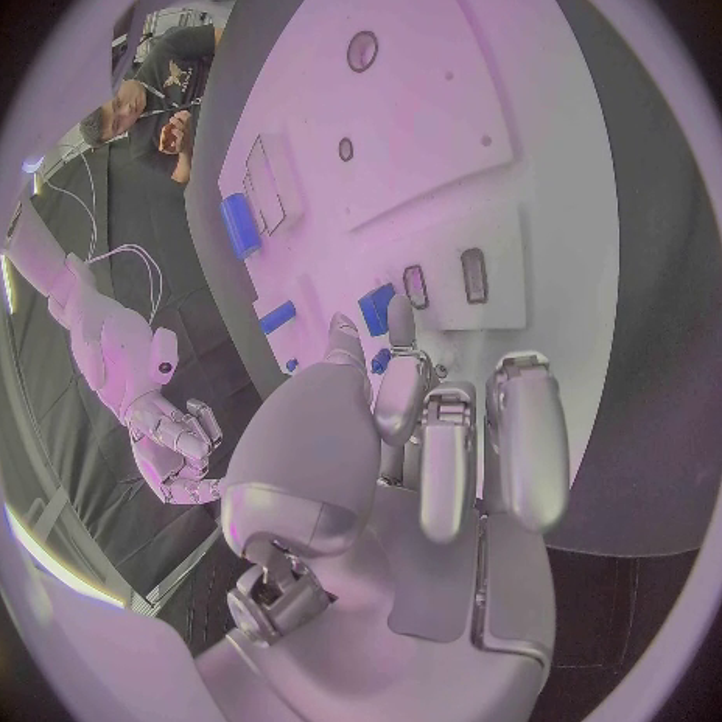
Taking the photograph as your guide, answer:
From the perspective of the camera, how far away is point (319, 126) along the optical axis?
0.370 ft

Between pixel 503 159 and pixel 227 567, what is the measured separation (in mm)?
1253

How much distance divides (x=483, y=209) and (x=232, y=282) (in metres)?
0.446

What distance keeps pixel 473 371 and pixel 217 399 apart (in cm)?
115.4

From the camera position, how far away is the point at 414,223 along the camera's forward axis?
0.112 meters

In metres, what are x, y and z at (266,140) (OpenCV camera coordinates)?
(-0.080, -0.146, 0.131)

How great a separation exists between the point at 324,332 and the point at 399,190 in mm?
141

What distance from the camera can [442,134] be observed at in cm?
7.5

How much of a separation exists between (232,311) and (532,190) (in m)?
0.561

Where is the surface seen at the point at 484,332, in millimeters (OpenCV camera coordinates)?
(75, -14, 114)

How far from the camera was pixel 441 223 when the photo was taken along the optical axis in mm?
99

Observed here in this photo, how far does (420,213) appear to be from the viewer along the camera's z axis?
0.352 feet

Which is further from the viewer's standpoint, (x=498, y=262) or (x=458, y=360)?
(x=458, y=360)

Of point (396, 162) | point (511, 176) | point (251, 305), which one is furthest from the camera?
point (251, 305)

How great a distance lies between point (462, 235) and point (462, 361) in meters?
0.069

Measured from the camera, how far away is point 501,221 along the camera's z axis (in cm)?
7.8

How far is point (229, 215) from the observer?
19.8 cm

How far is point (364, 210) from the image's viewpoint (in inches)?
4.84

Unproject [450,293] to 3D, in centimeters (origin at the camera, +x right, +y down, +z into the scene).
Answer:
(5.1, -3.1, 11.3)

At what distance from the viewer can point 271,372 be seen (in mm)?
448

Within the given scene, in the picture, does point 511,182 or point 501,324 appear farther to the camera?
point 501,324

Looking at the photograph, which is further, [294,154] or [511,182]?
[294,154]

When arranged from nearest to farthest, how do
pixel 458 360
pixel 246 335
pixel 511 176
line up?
pixel 511 176 < pixel 458 360 < pixel 246 335
